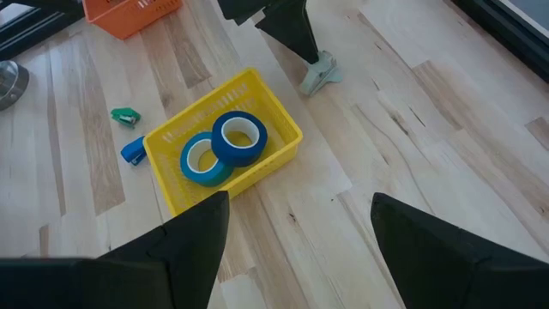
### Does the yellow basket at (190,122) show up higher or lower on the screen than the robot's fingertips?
higher

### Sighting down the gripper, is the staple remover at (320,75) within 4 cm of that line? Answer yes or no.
no

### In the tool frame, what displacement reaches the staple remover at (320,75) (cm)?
4.2 to the right, 3.0 up, 24.2 forward

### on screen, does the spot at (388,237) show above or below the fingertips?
below

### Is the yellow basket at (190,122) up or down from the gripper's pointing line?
down

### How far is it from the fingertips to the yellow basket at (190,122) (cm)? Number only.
25.4

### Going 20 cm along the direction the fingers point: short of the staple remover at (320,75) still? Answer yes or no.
yes

